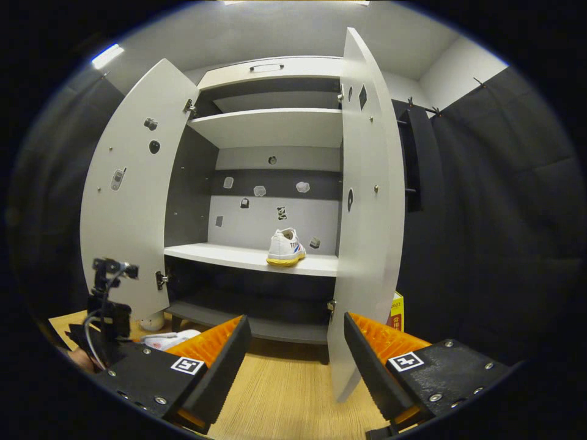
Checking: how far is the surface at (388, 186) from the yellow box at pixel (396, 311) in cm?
39.3 cm
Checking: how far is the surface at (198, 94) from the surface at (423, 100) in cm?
183.0 cm
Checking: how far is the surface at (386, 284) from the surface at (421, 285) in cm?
80.3 cm
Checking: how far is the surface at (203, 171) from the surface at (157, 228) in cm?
32.1 cm
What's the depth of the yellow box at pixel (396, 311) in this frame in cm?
37.5 cm
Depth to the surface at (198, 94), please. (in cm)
47.9 cm
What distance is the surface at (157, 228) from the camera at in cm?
44.1 cm
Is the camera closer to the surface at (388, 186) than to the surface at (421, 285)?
Yes
